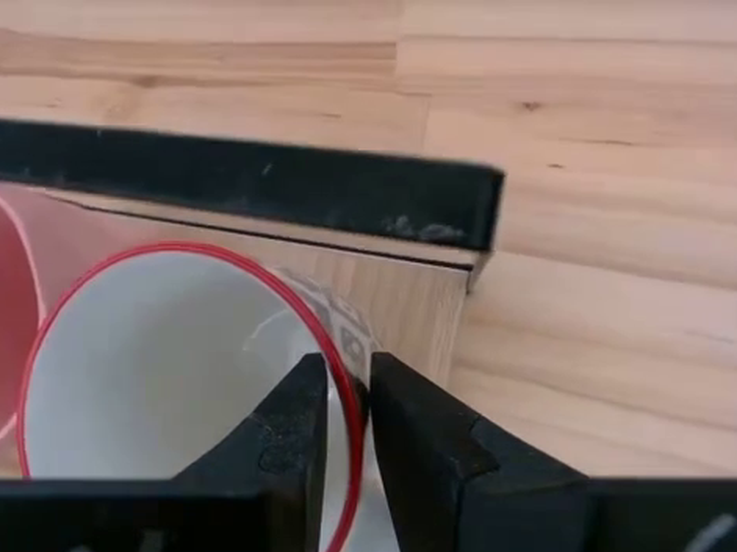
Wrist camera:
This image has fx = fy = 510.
**How far off is the patterned white mug located at <169, 393> from the fingertips in each gripper direction (centimetres)? Digits only. Use signs: + is right and up and forward.**
[-5.0, -2.5, 3.1]

